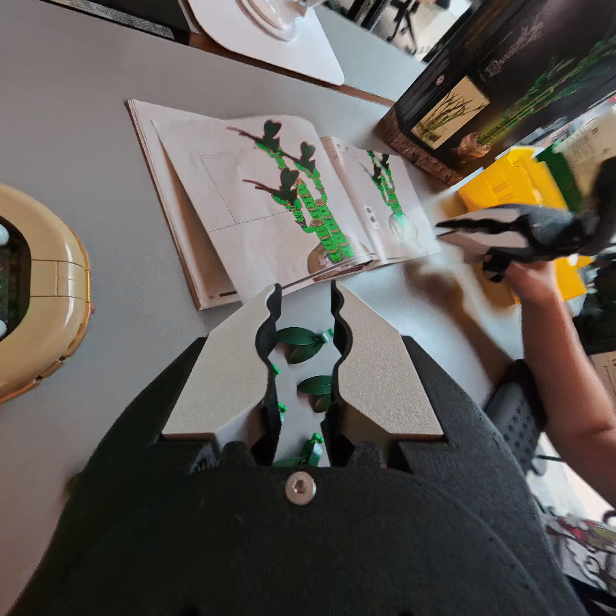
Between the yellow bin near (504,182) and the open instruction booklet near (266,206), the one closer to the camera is the open instruction booklet.
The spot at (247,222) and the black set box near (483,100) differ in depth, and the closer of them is the spot at (247,222).
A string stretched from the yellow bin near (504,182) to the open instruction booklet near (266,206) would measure 0.469 metres.
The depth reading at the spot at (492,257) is 0.356 metres.
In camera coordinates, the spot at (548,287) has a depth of 0.372 metres.
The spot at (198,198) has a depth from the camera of 0.213 metres.
